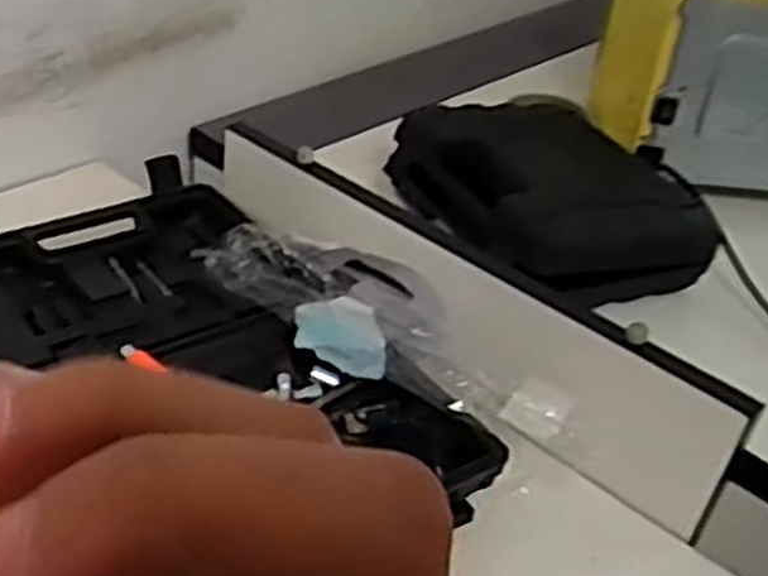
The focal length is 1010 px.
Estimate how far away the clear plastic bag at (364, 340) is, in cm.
61.9
